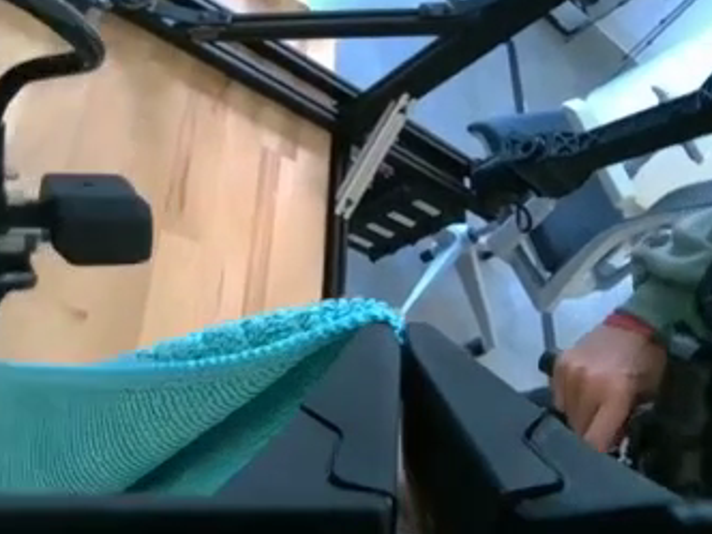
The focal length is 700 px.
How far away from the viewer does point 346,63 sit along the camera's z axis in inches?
33.86

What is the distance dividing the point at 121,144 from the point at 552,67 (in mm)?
3173

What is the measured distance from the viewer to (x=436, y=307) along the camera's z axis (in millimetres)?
2110

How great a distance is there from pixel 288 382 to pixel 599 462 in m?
0.07

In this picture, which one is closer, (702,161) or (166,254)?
(166,254)

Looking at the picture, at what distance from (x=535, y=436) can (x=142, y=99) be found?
0.65m

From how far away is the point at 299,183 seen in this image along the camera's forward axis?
2.487ft

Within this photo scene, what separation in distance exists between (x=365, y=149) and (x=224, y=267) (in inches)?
8.92

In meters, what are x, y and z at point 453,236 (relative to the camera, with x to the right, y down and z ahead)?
(0.289, -0.092, 2.085)

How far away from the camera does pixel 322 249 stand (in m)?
0.75

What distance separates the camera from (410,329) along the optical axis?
0.322 feet

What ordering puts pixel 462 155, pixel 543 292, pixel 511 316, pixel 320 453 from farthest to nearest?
pixel 511 316 → pixel 543 292 → pixel 462 155 → pixel 320 453

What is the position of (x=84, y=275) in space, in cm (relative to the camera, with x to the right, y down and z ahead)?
(-22.0, 0.7, 55.3)

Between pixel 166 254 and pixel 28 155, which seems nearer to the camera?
pixel 28 155

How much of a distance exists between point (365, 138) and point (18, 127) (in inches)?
15.22

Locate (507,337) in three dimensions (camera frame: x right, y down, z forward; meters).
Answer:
(0.496, 0.231, 2.328)

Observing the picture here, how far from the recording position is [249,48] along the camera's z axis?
0.75 metres

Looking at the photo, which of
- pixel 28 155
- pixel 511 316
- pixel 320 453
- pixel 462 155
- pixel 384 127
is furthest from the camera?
pixel 511 316

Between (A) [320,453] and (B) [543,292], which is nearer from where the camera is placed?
(A) [320,453]

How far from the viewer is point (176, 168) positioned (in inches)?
25.66

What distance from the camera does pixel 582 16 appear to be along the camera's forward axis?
11.753ft

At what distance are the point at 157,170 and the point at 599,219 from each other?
3.983ft

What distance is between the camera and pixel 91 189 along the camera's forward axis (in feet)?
0.88
